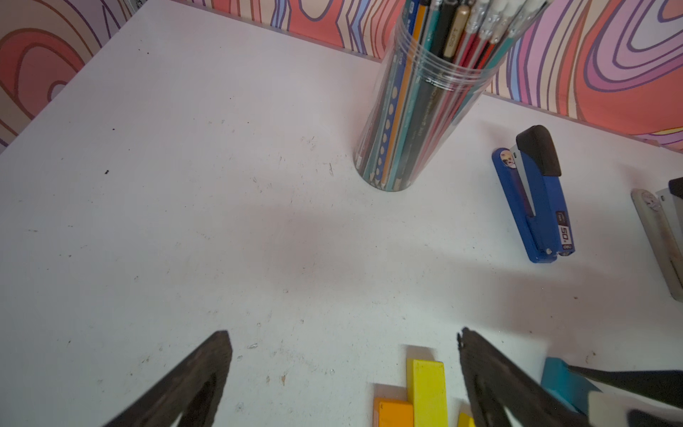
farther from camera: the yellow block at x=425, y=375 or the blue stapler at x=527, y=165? The blue stapler
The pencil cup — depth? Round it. 17 centimetres
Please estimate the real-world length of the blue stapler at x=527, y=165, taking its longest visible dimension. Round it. 14 centimetres
